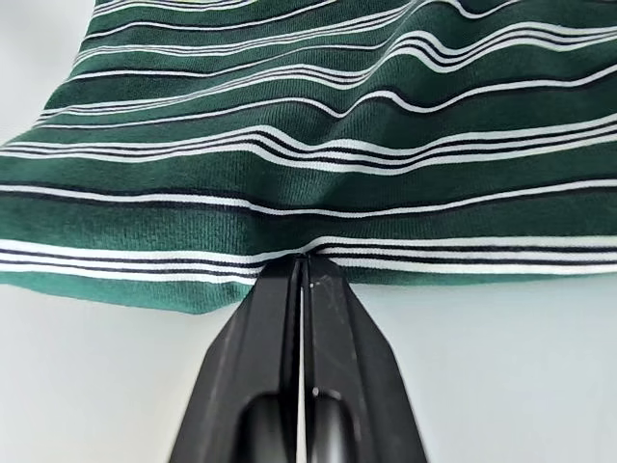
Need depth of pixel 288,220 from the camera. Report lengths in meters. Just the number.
0.093

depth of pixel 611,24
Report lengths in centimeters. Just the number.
10.8

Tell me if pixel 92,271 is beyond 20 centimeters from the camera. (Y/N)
N

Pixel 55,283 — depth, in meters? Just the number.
0.096

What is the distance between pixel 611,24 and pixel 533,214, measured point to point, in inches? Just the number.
3.5

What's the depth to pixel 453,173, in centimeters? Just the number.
10.1

